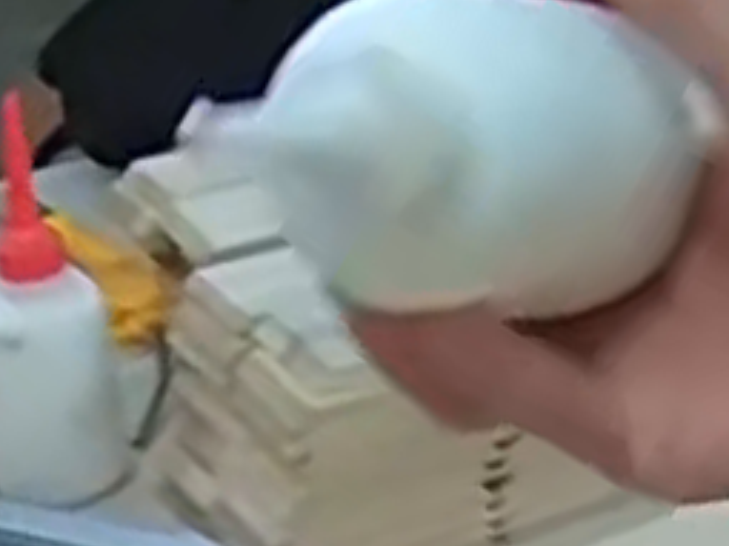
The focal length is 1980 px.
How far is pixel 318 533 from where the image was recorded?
2.396 feet

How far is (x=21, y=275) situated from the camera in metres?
0.790

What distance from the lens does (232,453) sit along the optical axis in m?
0.767

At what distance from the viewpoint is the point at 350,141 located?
304mm

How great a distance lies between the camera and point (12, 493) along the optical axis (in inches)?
33.02

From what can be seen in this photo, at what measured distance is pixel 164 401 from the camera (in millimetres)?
854

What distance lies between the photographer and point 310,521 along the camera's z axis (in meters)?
0.730

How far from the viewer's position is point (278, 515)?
73.5 cm

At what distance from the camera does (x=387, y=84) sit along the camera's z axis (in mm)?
309
